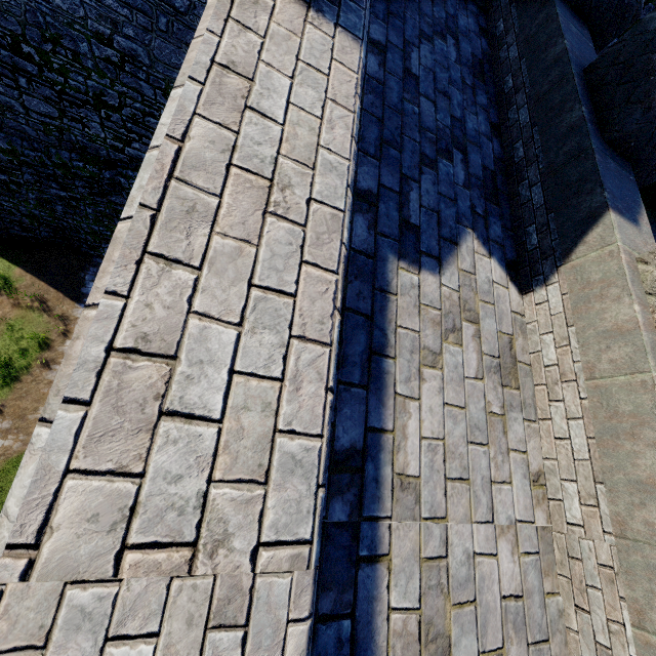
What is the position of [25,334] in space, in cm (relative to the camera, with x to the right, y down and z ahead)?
(-1235, 27, 1338)

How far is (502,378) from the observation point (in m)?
3.51

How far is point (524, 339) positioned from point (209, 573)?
398 cm

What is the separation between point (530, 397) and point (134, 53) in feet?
37.1

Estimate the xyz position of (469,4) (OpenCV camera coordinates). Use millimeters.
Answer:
(2626, -5981, 6066)

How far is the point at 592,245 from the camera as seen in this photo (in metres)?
3.51

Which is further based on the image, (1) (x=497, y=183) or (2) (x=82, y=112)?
(2) (x=82, y=112)

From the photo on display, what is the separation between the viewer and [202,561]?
1049 mm

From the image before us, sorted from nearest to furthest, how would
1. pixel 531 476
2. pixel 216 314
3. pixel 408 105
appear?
pixel 216 314
pixel 531 476
pixel 408 105

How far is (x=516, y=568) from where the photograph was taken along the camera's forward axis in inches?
113

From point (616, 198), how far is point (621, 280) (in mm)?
1113

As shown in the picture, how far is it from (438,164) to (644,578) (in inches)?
175

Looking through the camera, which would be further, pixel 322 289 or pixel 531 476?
pixel 531 476

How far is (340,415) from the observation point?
2.54 m

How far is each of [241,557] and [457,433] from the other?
2.42 m

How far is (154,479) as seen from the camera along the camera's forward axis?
3.45 ft

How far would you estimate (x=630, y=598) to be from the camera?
260cm

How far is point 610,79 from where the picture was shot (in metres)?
4.08

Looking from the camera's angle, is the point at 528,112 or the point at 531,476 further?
the point at 528,112

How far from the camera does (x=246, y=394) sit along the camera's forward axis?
1.26 m

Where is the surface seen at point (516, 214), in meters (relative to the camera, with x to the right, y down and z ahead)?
(2.59, -1.56, 4.52)

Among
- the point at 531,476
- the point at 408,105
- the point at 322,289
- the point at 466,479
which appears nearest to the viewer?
the point at 322,289

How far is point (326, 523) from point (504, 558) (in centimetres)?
178
